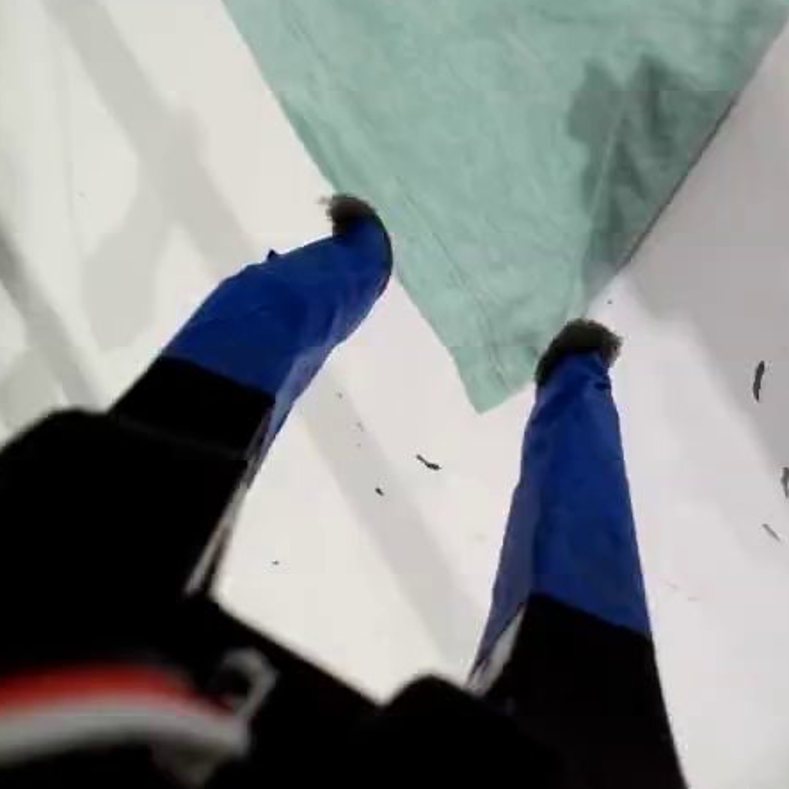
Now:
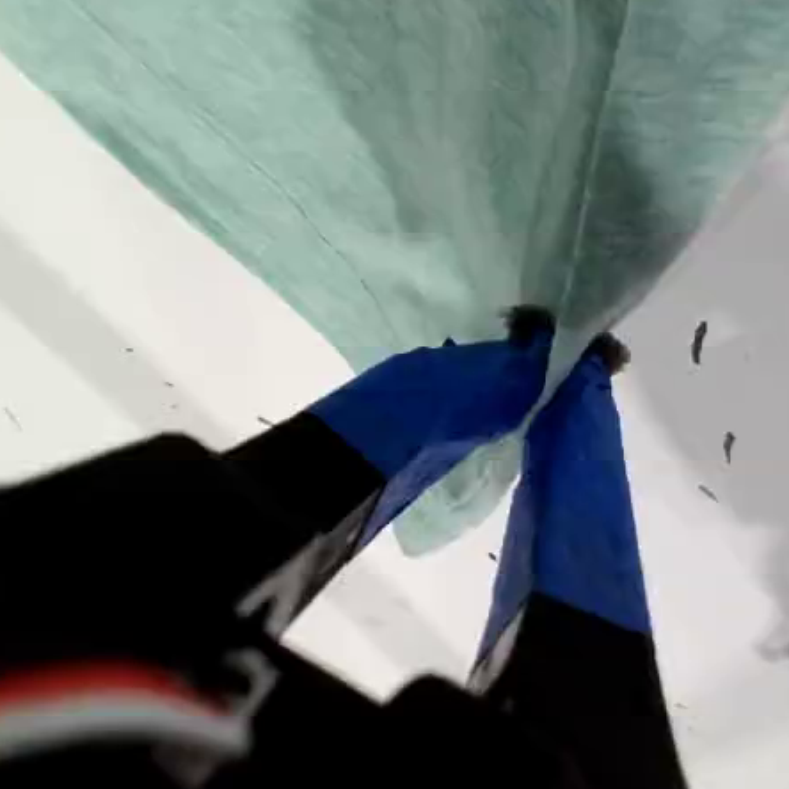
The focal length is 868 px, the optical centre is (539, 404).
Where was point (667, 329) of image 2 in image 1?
[731, 368]
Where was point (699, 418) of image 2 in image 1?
[761, 452]
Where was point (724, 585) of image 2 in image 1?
out of view
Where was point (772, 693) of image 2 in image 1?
out of view
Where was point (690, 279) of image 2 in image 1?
[749, 319]
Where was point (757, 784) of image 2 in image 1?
out of view
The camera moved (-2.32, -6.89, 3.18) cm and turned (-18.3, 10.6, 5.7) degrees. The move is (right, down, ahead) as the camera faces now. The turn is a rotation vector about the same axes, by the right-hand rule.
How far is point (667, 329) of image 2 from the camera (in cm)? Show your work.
Match in image 1: (731, 368)
Lens distortion: small
Corrected for the turn = (731, 368) rotated by (18.3, -10.6, -5.7) degrees = (555, 68)
Parallax in y = 68 - 329 = -261 px
Pixels from centre = 68 - 404 = -336 px
Depth = (focal length × move down - pixels from centre × move ahead) / parallax = (868 × (-6.89) - (-336) × 3.18) / (-261) = (-5980.52 - (-1068.48)) / (-261) = -4912.04 / (-261) = 18.8 cm
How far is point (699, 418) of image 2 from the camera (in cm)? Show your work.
Match in image 1: (761, 452)
Lens distortion: small
Corrected for the turn = (761, 452) rotated by (18.3, -10.6, -5.7) degrees = (589, 157)
Parallax in y = 157 - 418 = -261 px
Pixels from centre = 157 - 404 = -247 px
Depth = (focal length × move down - pixels from centre × move ahead) / parallax = (868 × (-6.89) - (-247) × 3.18) / (-261) = (-5980.52 - (-785.46)) / (-261) = -5195.06 / (-261) = 19.9 cm
